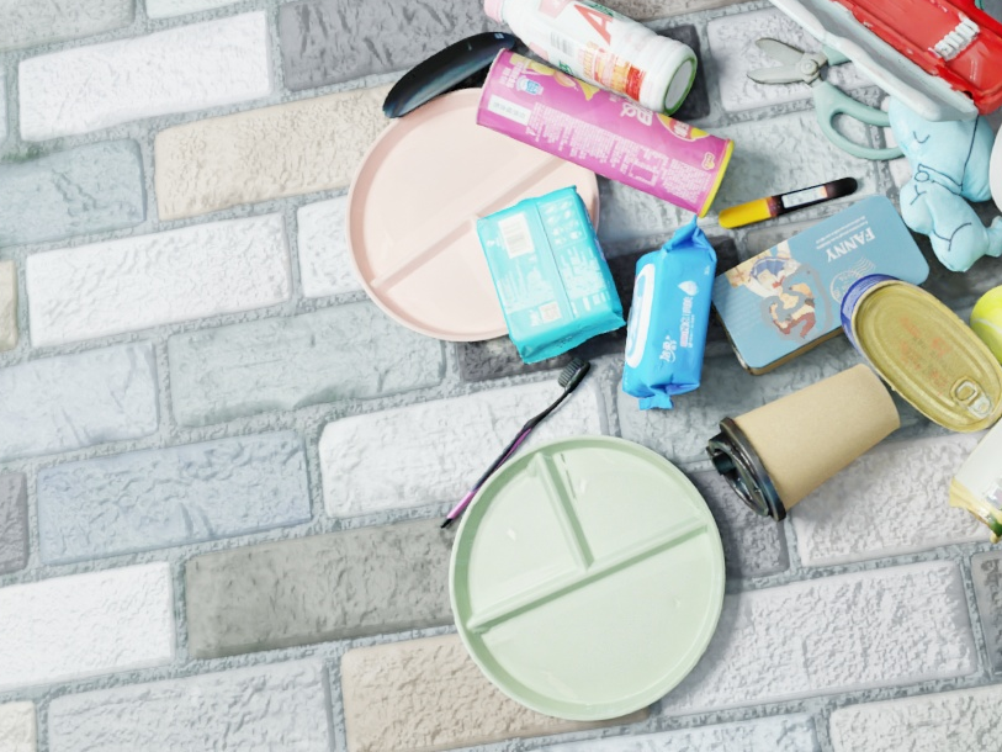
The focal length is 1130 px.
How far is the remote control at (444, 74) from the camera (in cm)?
101.6
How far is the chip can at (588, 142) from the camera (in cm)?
95.5
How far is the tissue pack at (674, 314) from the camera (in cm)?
92.9
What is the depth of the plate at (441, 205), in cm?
100.2
